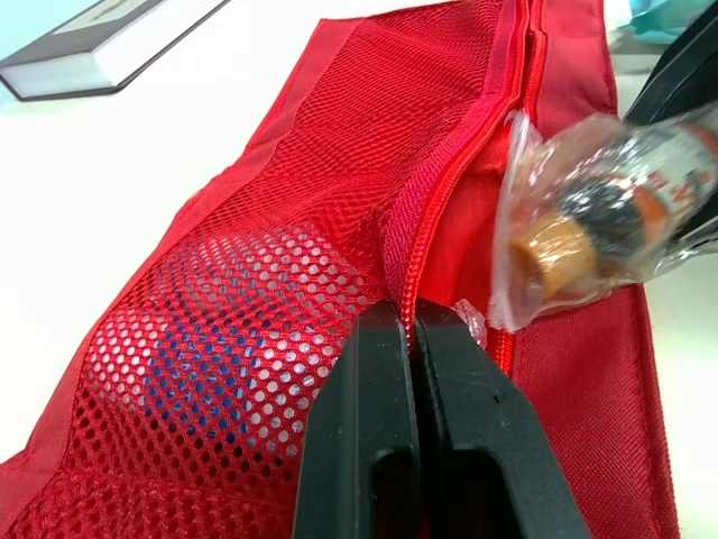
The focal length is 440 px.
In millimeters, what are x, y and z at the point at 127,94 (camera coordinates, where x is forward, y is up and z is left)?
(394, 163, 215)

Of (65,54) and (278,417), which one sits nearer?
(278,417)

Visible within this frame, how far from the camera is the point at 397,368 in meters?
0.066

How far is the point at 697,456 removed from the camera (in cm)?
9.3

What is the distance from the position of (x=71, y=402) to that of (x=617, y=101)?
225mm

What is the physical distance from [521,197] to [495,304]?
0.029 metres

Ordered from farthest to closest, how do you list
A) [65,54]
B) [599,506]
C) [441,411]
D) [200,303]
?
[65,54], [200,303], [599,506], [441,411]

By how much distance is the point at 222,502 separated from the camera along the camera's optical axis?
9.1 cm

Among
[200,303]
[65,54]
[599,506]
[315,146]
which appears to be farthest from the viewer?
[65,54]

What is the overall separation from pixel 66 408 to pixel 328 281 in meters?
0.080

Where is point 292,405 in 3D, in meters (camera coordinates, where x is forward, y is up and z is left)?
(0.097, -0.029, 0.016)

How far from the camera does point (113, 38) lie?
39.1 cm

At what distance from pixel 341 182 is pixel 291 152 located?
4.5 cm

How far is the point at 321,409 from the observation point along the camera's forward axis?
0.063 metres

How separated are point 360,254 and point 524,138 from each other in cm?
6.1

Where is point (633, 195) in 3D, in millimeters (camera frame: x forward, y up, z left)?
(109, 20, -68)

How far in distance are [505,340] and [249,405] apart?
6.5cm

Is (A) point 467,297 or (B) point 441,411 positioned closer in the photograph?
(B) point 441,411

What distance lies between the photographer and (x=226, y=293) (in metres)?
0.120

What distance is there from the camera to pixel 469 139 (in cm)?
12.0

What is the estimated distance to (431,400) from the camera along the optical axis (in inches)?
2.49

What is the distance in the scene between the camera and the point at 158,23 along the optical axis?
0.422m

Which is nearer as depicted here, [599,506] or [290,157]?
[599,506]
